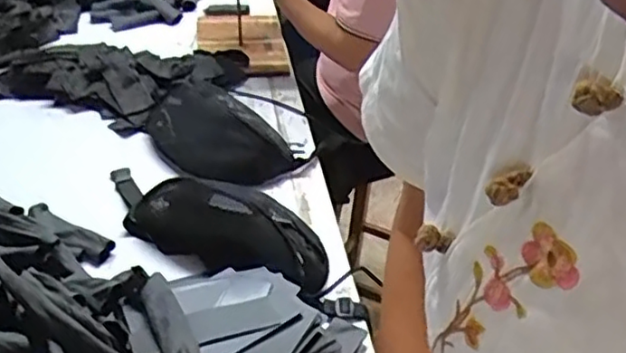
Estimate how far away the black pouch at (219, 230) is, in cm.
88.9
